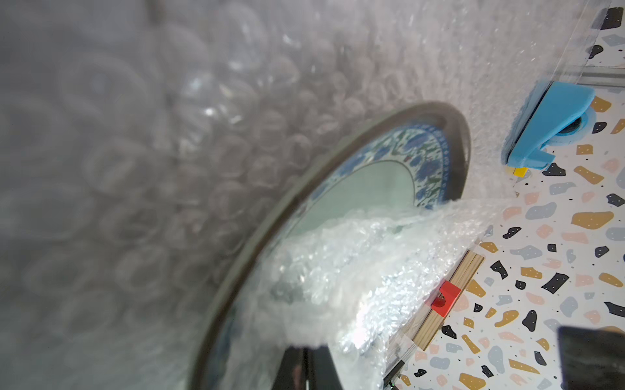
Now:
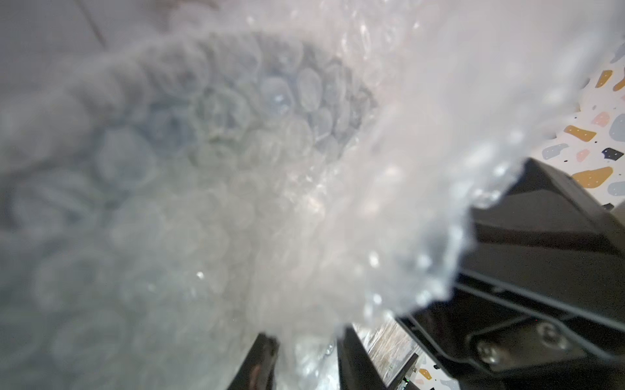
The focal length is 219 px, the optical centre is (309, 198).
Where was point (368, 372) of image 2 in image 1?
on the gripper
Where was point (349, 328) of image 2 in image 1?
on the gripper
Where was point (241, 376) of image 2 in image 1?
on the gripper
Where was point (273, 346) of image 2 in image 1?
on the gripper
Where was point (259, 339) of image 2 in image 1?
on the gripper
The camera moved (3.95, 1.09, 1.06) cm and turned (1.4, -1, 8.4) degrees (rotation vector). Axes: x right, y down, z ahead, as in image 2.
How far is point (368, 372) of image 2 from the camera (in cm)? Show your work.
Same point in image 1: it moves with the camera, so can't triangulate
Depth ~ 6.3 cm
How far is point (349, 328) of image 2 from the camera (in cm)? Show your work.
Same point in image 1: it moves with the camera, so can't triangulate
Depth ~ 8.4 cm
